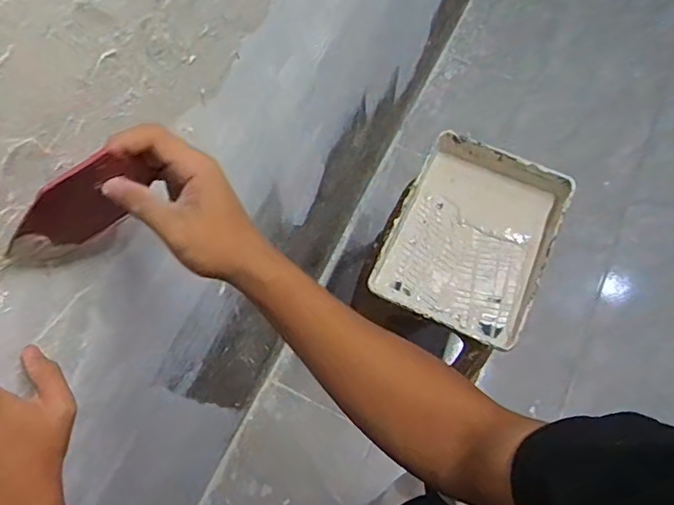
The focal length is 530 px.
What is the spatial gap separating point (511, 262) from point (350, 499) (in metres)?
0.686

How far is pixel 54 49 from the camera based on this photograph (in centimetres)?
31.0

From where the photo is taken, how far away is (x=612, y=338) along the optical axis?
1687 mm

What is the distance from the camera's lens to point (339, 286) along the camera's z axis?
1.491 meters

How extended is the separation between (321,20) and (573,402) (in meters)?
1.115

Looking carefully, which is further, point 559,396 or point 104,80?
point 559,396

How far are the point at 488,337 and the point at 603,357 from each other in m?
1.038

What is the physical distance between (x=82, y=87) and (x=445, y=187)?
2.647ft

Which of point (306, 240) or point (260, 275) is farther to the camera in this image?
point (306, 240)

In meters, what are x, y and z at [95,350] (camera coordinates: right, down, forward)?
(-0.231, 0.094, 0.506)

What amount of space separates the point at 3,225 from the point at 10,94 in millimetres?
86

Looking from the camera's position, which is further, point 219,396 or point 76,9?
point 219,396

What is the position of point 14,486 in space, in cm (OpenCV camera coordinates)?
(-22.5, 16.3, 36.8)

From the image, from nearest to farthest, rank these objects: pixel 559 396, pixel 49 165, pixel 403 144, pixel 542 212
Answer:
pixel 49 165 → pixel 542 212 → pixel 559 396 → pixel 403 144

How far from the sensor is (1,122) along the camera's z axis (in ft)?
0.983

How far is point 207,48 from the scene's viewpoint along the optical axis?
0.459 m

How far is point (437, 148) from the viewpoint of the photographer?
1.013 metres

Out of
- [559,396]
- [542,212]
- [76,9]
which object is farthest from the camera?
[559,396]

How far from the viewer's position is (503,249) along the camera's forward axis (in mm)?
985

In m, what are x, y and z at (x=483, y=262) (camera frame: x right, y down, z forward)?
(0.272, 0.019, 0.980)

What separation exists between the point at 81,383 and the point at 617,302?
1.579 m

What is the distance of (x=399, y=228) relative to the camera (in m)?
0.957

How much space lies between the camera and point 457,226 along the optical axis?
100.4 cm
